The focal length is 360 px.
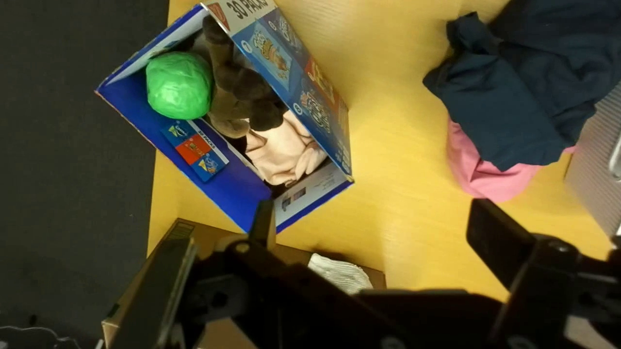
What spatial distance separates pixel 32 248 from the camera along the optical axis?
2006mm

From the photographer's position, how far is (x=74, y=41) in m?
1.362

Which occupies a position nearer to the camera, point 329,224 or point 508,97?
point 508,97

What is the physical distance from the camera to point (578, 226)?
2.112 feet

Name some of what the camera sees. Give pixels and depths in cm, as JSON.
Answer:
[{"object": "pale pink cloth", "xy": [281, 150], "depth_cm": 49.8}, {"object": "green ball", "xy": [179, 86], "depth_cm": 37.9}, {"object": "brown plush toy", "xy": [242, 89], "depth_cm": 34.7}]

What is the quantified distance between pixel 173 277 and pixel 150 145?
1.618 metres

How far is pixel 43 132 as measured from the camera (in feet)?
5.234

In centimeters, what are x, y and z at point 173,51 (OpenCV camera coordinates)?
(-15.3, -13.8, 39.8)

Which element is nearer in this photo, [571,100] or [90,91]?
[571,100]

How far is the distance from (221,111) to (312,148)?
0.130 metres

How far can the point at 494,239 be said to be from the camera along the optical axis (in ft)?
0.453

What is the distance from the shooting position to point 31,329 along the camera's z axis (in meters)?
2.434

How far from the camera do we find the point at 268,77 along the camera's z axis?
349 mm

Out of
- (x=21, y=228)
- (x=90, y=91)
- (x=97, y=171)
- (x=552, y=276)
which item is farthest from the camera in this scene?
(x=21, y=228)

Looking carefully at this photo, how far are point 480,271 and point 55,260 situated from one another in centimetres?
224.9

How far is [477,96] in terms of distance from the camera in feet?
1.487

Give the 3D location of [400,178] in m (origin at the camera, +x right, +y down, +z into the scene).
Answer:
(0.163, 0.007, 0.640)

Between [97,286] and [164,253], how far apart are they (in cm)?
243.0
